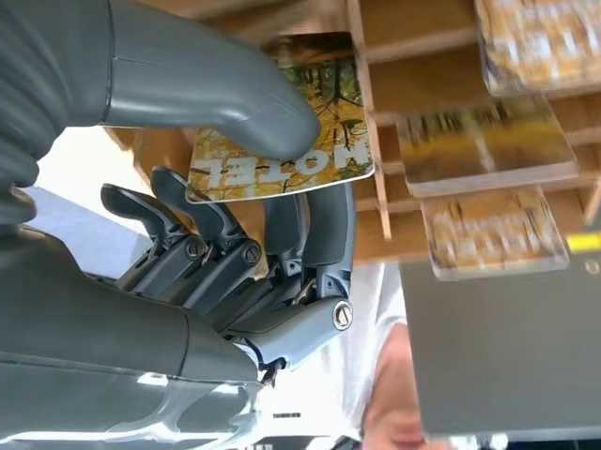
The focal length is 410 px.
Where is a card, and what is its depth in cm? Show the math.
Location: (493, 236)
Edges: (429, 240), (556, 227)
Span in pixels = sqrt((556 - 429)**2 + (240 - 227)**2) = 128 px
Physical span ~ 4.8 cm
Depth = focal length * physical span / span in pixels = 410 * 4.8 / 128 = 15.4 cm
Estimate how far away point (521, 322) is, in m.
0.308
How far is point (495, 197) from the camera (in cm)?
16.9
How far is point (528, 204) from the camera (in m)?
0.163
